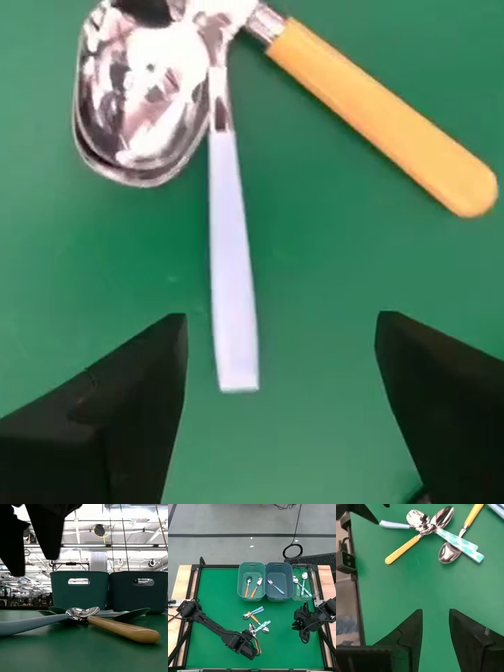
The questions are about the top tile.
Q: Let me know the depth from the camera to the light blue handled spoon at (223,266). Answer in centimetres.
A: Approximately 14.7 centimetres
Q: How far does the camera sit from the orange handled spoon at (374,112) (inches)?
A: Approximately 5.7 inches
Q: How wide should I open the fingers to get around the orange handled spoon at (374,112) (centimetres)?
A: Approximately 1.7 centimetres
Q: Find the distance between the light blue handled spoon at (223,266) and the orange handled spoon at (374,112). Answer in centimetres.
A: Approximately 7.0 centimetres
